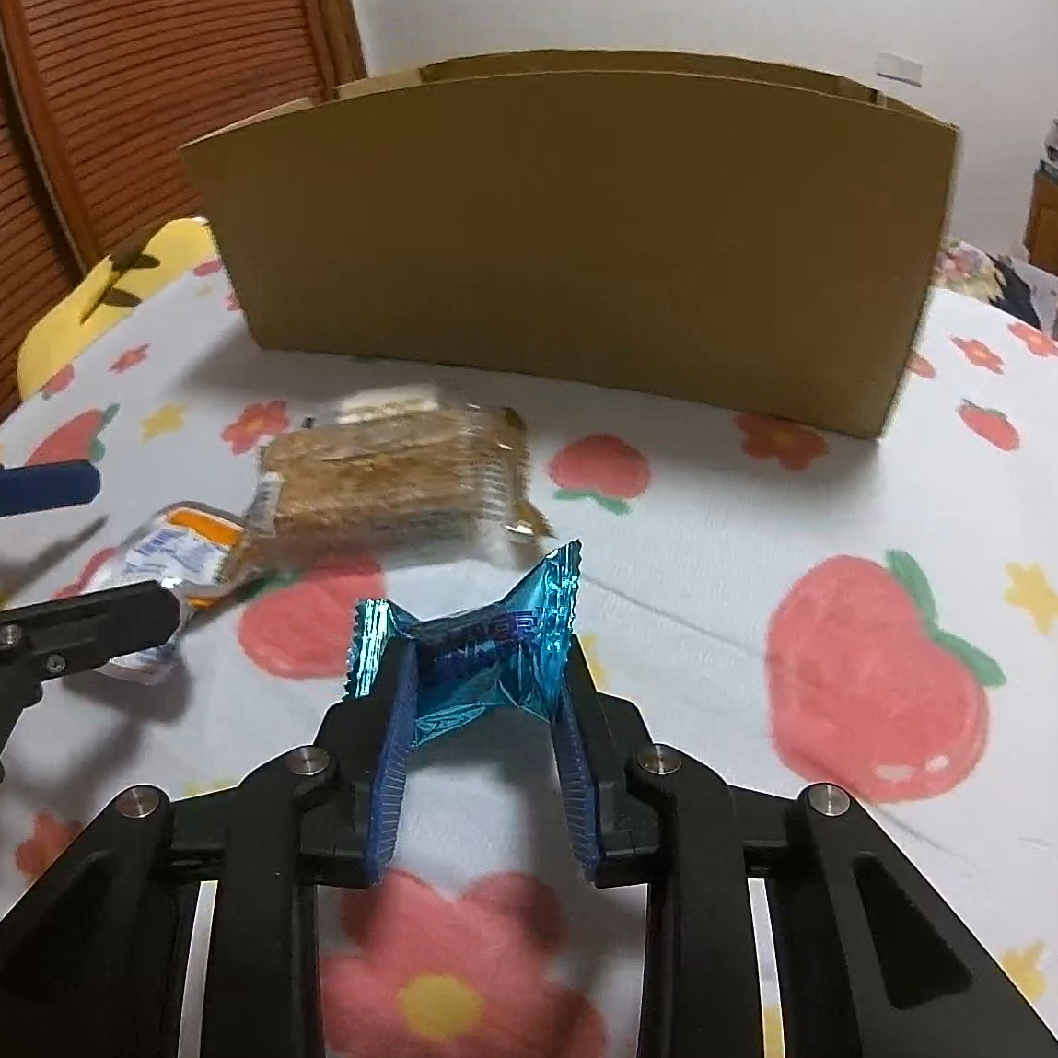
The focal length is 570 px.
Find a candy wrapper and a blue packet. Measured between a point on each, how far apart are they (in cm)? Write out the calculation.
Candy wrapper: pixel (400, 470), depth ≈ 16.9 cm
Blue packet: pixel (492, 656), depth ≈ 10.8 cm
Offset across the image ≈ 4.8 cm
Depth offset = 16.9 − 10.8 = 6.1 cm
Straight-line distance = √(offset across the image² + depth offset²) = √(4.8² + 6.1²) = 7.8 cm
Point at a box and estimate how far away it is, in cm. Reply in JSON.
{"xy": [676, 225], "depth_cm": 15.4}
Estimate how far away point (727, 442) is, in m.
0.188
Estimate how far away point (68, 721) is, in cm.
14.4
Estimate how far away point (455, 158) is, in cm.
16.4
